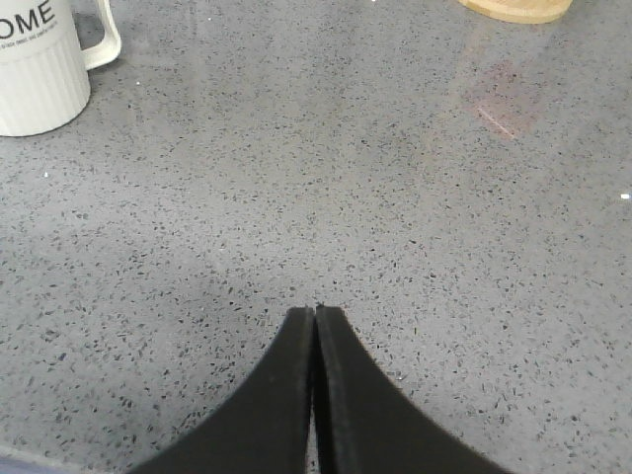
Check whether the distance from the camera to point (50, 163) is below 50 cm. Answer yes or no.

yes

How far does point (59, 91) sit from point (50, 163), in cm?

roughly 4.3 cm

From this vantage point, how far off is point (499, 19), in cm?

roughly 44.5 cm

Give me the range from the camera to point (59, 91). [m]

roughly 0.290 m

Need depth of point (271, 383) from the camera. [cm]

roughly 7.9 cm

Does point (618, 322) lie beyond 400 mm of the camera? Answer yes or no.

no

